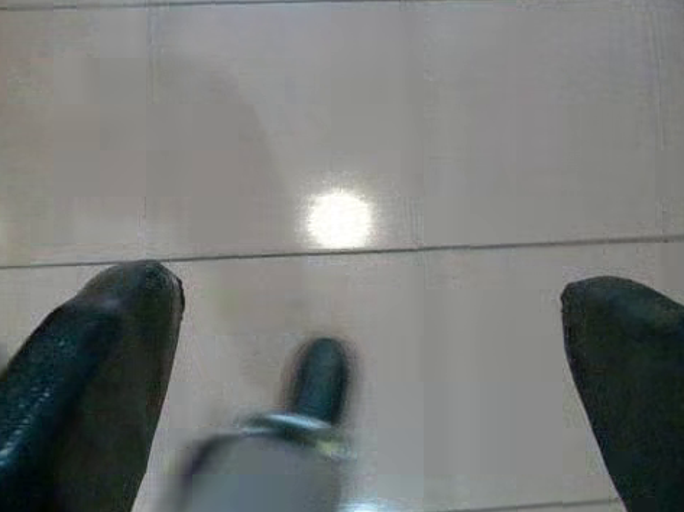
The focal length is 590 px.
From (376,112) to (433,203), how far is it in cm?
12.1

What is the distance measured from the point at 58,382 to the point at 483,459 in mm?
631

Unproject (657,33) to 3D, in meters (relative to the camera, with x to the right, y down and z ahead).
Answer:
(0.388, -0.274, 0.731)

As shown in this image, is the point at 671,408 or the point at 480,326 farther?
the point at 480,326

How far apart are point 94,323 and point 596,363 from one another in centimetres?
7.3

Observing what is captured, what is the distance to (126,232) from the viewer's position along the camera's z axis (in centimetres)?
64.4

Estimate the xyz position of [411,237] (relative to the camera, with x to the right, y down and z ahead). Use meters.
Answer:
(0.076, -0.020, 0.654)

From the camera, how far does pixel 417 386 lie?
63.9cm

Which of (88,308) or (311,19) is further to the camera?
(311,19)

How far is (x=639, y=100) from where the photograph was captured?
0.70m

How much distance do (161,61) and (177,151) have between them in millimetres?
106

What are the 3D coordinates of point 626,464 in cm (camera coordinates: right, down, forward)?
(4.0, 3.0, 8.3)

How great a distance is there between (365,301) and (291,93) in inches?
9.76

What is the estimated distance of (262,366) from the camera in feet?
2.09

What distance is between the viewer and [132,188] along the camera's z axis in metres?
0.65

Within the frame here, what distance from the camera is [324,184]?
657mm

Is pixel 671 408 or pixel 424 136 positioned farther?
pixel 424 136

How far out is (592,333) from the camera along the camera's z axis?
0.09 m

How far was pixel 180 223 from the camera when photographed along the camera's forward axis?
646 millimetres

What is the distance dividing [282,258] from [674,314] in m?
0.58

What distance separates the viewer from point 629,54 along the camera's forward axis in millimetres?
715
